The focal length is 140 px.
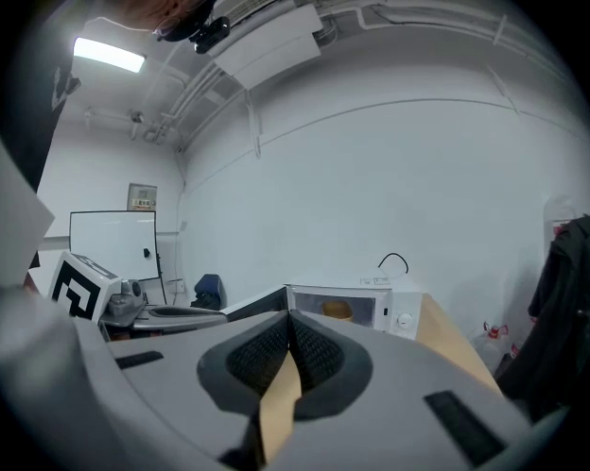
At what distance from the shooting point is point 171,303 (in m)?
1.62

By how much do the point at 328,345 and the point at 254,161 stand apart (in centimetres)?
146.1

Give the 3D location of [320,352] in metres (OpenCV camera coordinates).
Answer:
(0.014, 0.065, 0.065)

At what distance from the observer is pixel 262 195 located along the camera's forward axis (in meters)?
1.21

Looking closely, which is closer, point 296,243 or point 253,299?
point 253,299

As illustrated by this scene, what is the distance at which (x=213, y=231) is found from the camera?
154.9 cm

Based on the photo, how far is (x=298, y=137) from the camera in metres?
1.05

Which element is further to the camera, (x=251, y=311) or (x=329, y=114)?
(x=329, y=114)

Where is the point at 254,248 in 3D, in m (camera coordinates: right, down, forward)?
(-0.362, 0.119, 1.254)

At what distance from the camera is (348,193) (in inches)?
35.21

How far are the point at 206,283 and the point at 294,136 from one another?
1.79 metres

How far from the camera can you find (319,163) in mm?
978

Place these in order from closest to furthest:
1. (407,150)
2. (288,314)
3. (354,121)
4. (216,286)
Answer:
(288,314) < (407,150) < (354,121) < (216,286)

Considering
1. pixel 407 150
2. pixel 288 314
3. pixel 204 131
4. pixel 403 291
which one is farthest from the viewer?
pixel 204 131

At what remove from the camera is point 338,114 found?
2.946 ft

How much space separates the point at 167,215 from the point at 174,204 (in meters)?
0.21

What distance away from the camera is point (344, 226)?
2.991ft

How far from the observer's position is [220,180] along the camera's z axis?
1.48 meters

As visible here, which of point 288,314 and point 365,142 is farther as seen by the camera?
point 365,142

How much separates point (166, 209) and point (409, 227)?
2873 mm

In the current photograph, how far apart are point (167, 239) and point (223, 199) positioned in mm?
1261

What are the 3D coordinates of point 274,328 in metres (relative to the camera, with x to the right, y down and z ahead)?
(-0.013, 0.060, 0.082)

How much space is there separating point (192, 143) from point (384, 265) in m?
3.01
